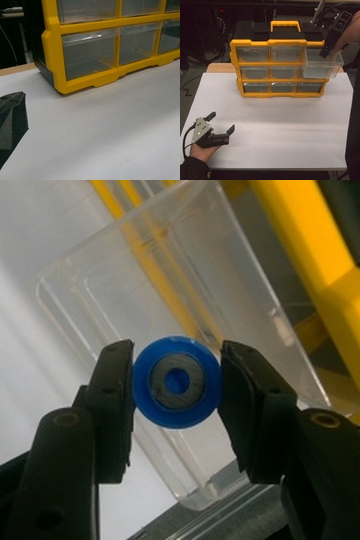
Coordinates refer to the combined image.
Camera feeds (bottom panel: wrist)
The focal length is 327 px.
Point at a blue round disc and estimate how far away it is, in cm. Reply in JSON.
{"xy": [163, 405], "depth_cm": 9.0}
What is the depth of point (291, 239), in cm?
11.7
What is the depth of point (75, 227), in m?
0.385
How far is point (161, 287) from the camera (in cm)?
40.3
